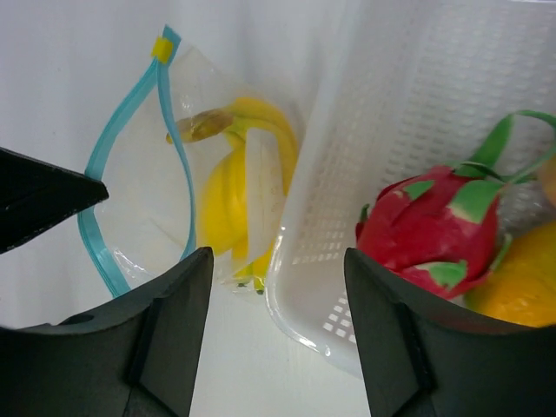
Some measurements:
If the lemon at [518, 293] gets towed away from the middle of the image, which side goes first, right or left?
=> right
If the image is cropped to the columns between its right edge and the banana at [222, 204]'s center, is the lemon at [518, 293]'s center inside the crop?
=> yes
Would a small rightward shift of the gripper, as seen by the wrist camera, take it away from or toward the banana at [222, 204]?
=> away from
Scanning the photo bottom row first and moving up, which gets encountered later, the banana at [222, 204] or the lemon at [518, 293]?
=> the banana
